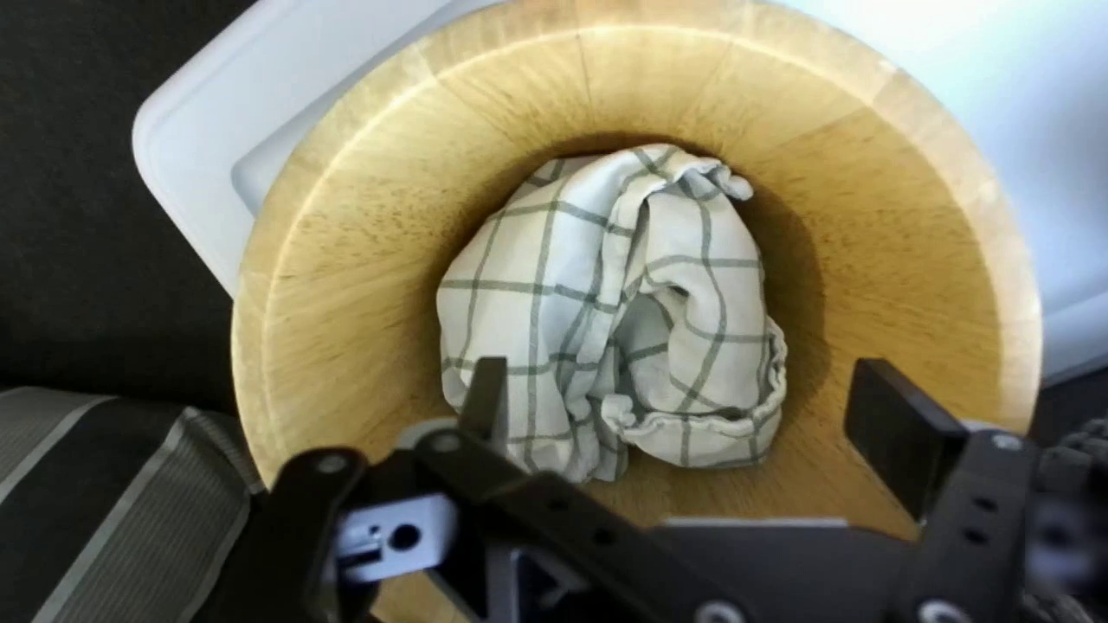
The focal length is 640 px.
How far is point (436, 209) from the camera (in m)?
0.303
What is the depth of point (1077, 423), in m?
0.356
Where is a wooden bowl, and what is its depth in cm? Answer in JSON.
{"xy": [918, 225], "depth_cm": 23.7}
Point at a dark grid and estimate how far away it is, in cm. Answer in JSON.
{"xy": [589, 285], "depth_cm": 30.3}
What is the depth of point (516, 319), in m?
0.297
